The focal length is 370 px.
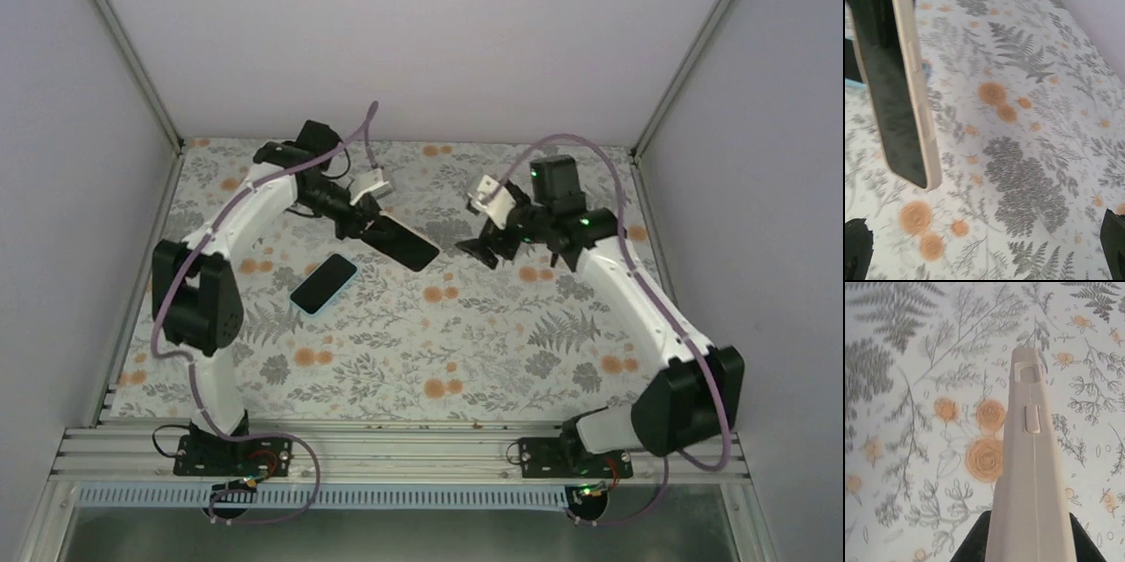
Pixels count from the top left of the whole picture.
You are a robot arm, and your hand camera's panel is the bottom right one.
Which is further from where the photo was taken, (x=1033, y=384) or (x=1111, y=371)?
(x=1111, y=371)

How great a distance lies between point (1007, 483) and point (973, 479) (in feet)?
0.726

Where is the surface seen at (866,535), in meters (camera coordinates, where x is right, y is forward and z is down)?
(-0.082, 0.268, 0.079)

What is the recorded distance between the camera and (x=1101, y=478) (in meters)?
0.325

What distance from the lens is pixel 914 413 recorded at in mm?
309

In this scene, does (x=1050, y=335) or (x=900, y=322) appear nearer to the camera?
(x=900, y=322)

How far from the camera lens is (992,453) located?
0.312 m

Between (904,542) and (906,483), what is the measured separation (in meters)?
0.043

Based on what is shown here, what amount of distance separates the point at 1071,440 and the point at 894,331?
0.189 m

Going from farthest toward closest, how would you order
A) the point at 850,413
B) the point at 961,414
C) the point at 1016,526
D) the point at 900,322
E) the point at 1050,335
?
the point at 1050,335
the point at 900,322
the point at 961,414
the point at 850,413
the point at 1016,526

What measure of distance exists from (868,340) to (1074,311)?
0.220 meters

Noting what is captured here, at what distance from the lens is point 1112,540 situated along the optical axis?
305 mm

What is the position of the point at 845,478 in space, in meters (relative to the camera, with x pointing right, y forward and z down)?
(-0.101, 0.279, 0.041)

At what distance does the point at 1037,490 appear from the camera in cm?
7.8

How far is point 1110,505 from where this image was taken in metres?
0.317

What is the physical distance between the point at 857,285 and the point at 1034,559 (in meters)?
0.340

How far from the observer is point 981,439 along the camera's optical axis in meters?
0.314

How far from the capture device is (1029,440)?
0.091 m

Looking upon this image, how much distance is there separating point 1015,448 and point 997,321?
0.296 meters

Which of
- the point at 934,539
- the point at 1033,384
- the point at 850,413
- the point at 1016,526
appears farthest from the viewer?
the point at 850,413

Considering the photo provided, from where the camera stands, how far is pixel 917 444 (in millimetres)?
300

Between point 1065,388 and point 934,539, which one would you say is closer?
point 934,539

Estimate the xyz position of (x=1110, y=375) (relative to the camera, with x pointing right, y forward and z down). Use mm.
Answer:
(132, 372, -48)
